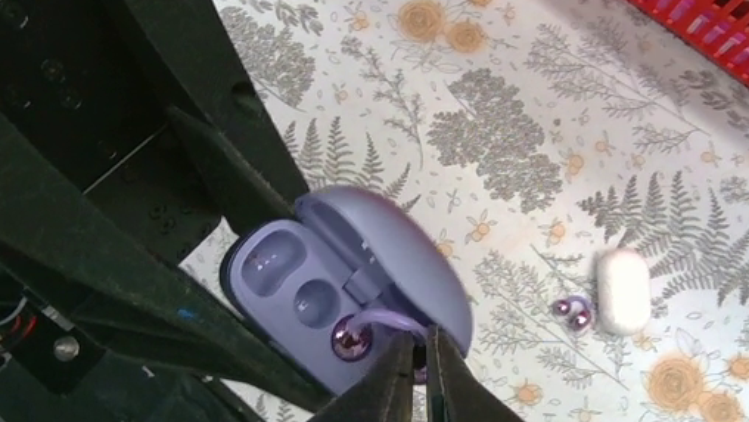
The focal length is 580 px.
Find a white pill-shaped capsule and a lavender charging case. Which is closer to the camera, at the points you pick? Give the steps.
White pill-shaped capsule: at (622, 272), depth ≈ 44.6 cm
Lavender charging case: at (354, 256), depth ≈ 15.2 cm
Compare the depths: 15.2 < 44.6
Answer: lavender charging case
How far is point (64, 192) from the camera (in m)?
0.13
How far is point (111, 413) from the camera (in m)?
0.47
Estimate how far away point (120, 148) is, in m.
0.16
